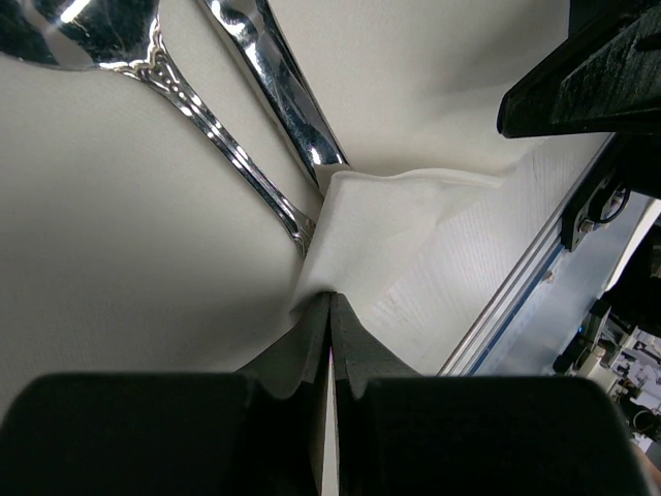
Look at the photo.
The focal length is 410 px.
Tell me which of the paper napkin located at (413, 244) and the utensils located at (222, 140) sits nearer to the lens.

utensils

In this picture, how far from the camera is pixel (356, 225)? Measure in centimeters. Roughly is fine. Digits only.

14

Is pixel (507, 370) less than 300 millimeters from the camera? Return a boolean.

false

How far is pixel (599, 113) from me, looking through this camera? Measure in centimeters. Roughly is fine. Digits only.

11

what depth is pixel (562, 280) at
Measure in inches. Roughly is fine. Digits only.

18

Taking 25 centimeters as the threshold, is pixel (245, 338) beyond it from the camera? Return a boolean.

false

